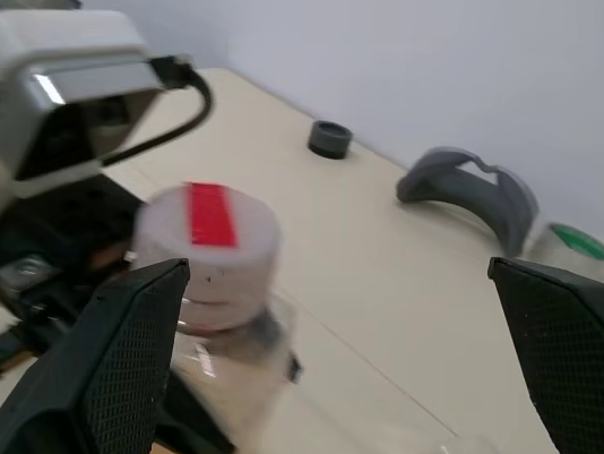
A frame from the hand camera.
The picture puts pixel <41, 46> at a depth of 105 millimetres.
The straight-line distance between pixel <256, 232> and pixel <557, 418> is 83 millimetres.
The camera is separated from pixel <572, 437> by 73 millimetres.
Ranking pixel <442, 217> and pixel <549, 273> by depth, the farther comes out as pixel <442, 217>.
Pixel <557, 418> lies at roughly 77 millimetres from the camera.
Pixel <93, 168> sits 147 millimetres from the camera.
